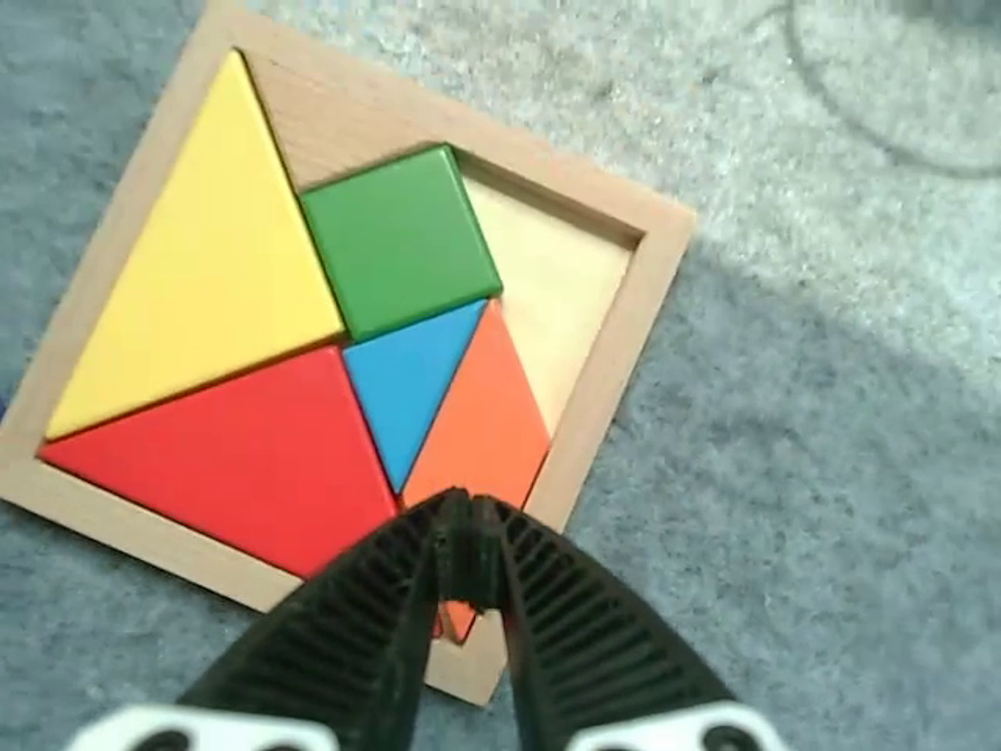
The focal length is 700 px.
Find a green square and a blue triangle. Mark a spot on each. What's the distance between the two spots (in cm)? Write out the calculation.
Green square: at (399, 235), depth: about 15.6 cm
Blue triangle: at (409, 384), depth: about 15.5 cm
Offset across the image: about 3.3 cm
Depth offset = 15.6 - 15.5 = 0.1 cm
Total distance = sqrt(offset across the image^2 + depth offset^2) = sqrt(3.3^2 + 0.1^2) = 3.3 cm
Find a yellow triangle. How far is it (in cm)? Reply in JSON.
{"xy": [205, 266], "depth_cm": 15.5}
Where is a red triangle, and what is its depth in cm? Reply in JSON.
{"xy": [236, 460], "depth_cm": 15.3}
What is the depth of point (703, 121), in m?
0.171
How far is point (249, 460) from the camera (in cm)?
15.3
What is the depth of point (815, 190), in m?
0.171
